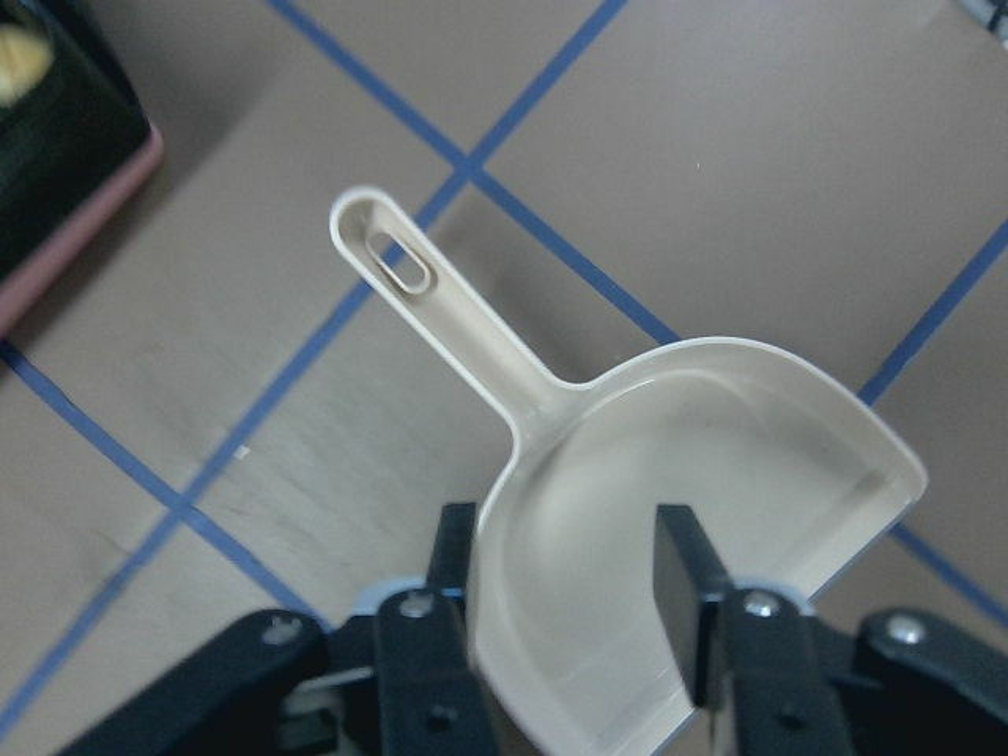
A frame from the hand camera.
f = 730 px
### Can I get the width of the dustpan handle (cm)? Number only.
3.4

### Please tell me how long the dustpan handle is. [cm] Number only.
16.1

